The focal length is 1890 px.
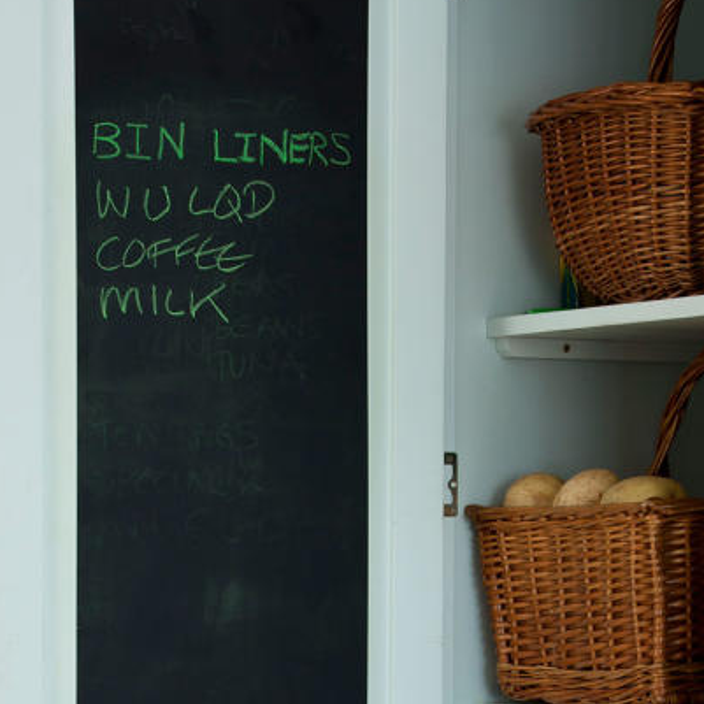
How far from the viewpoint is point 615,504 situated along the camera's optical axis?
1872 mm

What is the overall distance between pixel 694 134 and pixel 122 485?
659 mm

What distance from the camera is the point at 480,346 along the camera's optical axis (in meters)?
2.03

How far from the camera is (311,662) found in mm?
1904

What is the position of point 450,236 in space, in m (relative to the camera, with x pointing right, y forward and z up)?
(0.10, 2.01, 0.12)

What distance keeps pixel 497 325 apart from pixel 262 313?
28 centimetres

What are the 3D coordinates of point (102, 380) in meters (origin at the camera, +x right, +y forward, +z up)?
(-0.24, 1.85, -0.03)

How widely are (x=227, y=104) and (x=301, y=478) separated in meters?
0.38

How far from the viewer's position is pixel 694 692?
6.21 feet

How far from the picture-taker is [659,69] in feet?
6.54

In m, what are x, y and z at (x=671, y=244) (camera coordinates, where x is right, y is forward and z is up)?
(0.32, 1.88, 0.11)

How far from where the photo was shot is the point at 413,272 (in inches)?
76.8

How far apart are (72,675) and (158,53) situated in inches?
24.4

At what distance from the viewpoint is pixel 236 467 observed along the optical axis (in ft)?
6.20

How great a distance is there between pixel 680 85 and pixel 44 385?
679mm

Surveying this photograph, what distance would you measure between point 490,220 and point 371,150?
18 cm

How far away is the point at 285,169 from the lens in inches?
75.6

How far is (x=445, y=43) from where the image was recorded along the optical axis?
78.5 inches
